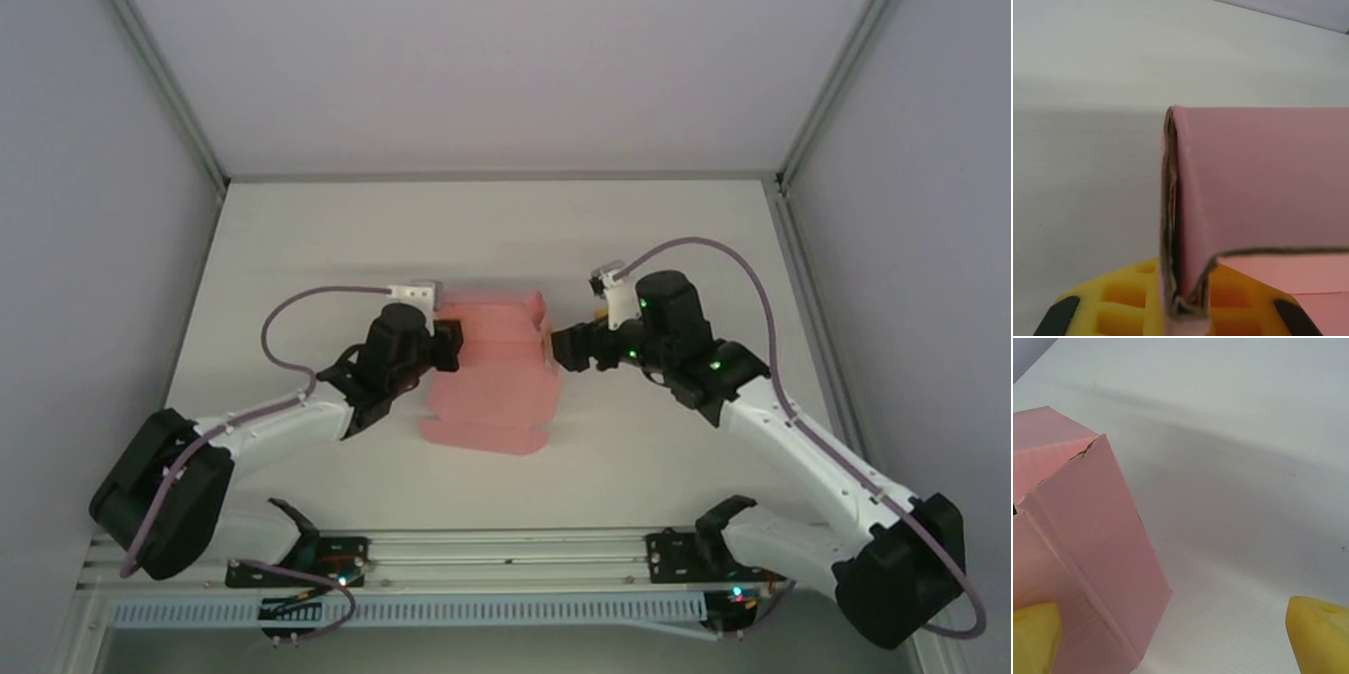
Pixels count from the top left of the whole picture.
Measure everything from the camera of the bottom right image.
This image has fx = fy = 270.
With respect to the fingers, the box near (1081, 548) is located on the left.
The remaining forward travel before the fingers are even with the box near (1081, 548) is 0.011m.
